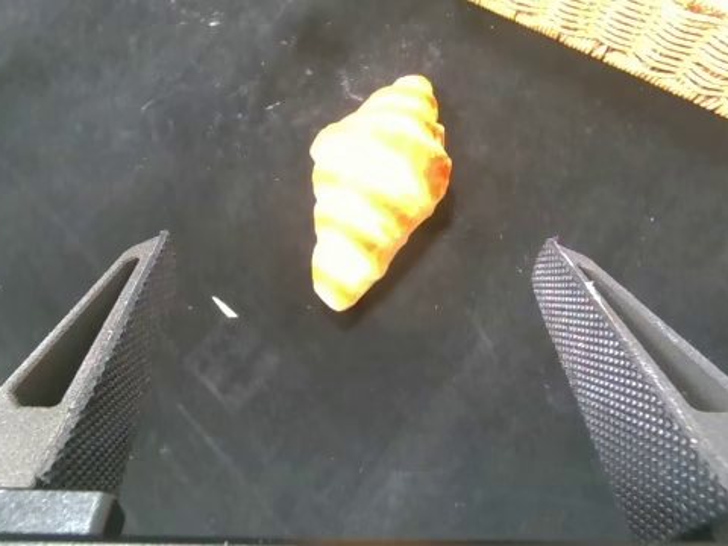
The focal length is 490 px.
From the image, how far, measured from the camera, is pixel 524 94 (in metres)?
0.322

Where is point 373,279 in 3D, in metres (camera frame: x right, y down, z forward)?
(0.005, 0.004, 0.286)

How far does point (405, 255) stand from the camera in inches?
11.96

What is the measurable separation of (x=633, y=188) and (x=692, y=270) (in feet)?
0.177

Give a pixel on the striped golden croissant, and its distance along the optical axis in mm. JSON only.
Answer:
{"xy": [378, 185], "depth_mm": 275}

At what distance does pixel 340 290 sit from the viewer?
0.283 m

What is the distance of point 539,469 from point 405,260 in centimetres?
13.3

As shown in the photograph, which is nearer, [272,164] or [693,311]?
[693,311]

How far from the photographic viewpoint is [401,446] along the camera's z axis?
0.272 metres

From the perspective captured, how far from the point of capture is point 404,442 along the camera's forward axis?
273 mm

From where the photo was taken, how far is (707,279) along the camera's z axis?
273mm

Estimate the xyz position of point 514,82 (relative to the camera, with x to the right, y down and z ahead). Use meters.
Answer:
(0.096, -0.122, 0.326)

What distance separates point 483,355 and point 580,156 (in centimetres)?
13.2

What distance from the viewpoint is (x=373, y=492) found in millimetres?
267

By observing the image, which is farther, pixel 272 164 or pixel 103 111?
pixel 103 111

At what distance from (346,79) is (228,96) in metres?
0.091

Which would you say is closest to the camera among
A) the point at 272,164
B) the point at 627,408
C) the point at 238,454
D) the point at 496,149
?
the point at 627,408

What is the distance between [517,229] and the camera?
0.975 feet
